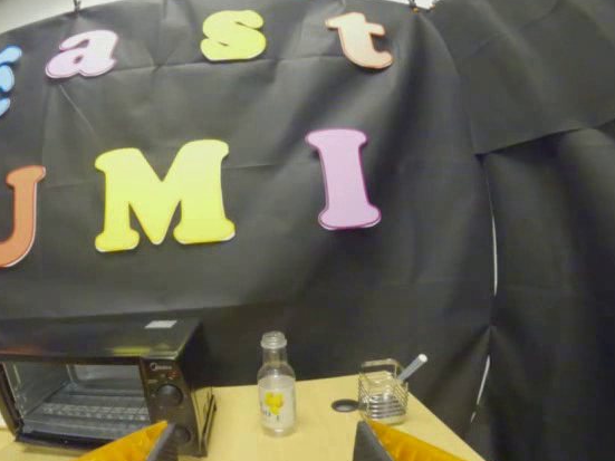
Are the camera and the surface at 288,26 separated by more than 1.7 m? No
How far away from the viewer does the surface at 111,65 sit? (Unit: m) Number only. 0.840
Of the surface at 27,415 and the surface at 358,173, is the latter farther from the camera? Yes
